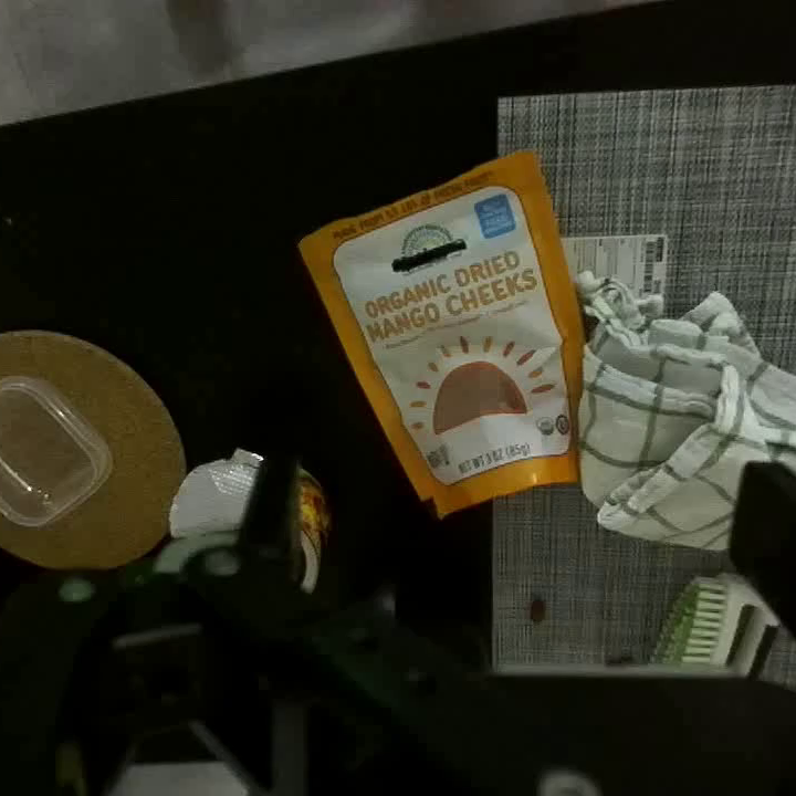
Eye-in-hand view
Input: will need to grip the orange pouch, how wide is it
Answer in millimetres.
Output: 137
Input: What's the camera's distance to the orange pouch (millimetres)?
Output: 468
